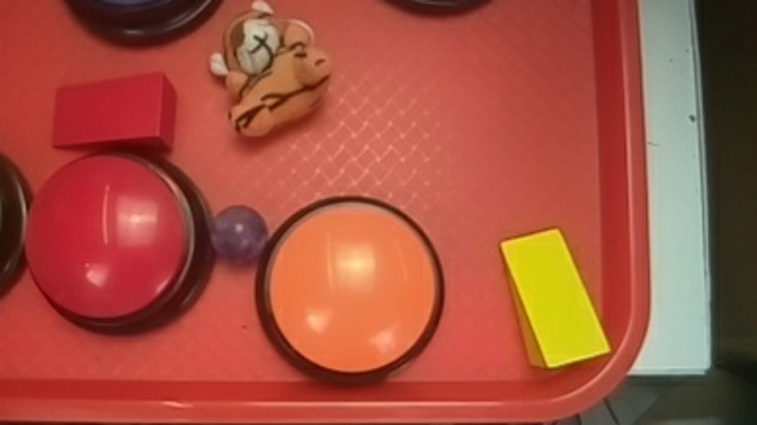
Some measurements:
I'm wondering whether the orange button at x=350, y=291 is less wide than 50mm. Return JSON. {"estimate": false}
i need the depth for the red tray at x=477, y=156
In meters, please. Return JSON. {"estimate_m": 0.306}
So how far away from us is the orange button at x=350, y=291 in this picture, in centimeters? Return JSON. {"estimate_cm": 26.9}
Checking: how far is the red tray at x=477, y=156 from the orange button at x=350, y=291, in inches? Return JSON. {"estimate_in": 3.8}
